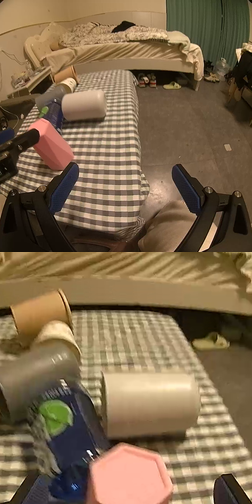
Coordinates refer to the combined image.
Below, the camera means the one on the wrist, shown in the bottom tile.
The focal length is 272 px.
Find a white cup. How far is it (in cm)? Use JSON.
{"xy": [148, 404], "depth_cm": 26.9}
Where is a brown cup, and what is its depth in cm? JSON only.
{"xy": [41, 315], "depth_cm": 38.9}
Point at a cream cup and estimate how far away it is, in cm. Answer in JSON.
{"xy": [59, 336], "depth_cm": 32.9}
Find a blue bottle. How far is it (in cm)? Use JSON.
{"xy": [70, 435], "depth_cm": 22.1}
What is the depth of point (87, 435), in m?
0.22
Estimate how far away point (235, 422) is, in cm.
107.9
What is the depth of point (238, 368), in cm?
139.7
